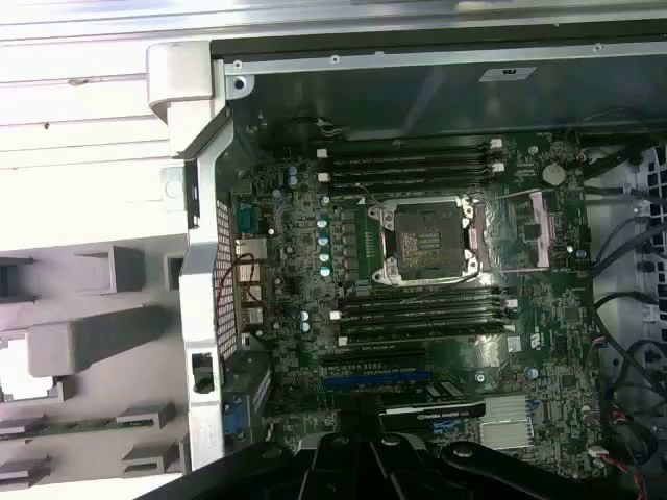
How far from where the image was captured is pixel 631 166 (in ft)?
1.263

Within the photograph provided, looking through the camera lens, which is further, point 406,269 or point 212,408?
point 406,269

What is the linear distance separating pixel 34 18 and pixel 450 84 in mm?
386

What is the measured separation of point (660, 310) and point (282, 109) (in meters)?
0.371

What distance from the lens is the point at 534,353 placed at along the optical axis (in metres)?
0.359

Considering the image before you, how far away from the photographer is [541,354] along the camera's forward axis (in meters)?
0.359

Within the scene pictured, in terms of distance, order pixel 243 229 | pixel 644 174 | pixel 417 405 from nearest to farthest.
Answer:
1. pixel 417 405
2. pixel 243 229
3. pixel 644 174

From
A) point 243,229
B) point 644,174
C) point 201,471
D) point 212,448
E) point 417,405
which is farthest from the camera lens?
point 644,174

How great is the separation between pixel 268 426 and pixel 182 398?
0.105 m

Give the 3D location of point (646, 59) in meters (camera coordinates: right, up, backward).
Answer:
(0.179, 0.111, -0.233)

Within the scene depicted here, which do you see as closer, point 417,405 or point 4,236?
point 417,405

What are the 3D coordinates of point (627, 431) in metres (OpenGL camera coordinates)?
(0.257, -0.154, -0.356)

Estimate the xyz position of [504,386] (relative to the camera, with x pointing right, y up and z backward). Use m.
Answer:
(0.150, -0.115, -0.357)

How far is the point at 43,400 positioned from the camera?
34.7 centimetres

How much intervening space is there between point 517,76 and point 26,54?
0.422 meters

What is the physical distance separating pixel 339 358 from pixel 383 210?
0.132 metres

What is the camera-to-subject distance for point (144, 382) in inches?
14.23

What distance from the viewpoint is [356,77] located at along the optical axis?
0.225 metres

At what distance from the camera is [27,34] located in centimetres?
37.7

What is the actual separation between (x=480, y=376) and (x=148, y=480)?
307mm

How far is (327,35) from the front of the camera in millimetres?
210

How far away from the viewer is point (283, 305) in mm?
353

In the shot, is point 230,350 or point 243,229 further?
point 243,229
